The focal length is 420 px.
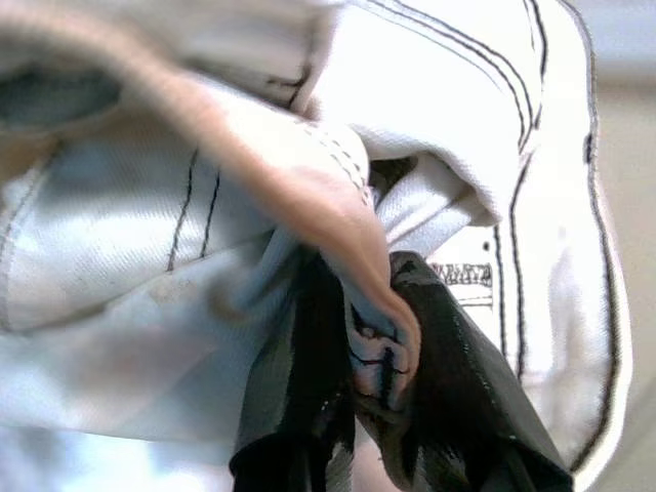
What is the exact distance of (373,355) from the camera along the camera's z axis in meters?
0.064

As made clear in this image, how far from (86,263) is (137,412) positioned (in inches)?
1.33

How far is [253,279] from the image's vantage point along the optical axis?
8.5 cm

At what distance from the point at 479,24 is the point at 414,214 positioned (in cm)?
4.5

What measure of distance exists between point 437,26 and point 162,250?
0.073 metres

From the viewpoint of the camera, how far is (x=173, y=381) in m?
0.088

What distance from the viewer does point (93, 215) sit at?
0.085 metres

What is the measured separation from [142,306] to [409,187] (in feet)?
0.205

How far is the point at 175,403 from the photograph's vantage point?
89 mm

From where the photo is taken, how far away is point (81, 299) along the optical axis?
0.087 metres

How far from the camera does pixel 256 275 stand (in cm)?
8.4

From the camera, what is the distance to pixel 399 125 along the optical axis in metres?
0.082

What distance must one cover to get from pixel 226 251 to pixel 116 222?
23 mm

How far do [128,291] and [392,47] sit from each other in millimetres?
74

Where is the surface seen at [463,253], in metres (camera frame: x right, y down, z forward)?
(0.034, 0.003, 0.103)

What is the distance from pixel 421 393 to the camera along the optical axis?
5.8cm

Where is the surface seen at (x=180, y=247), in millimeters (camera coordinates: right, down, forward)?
(-31, 1, 87)

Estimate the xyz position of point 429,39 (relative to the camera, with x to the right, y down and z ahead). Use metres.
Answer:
(0.021, -0.041, 0.085)
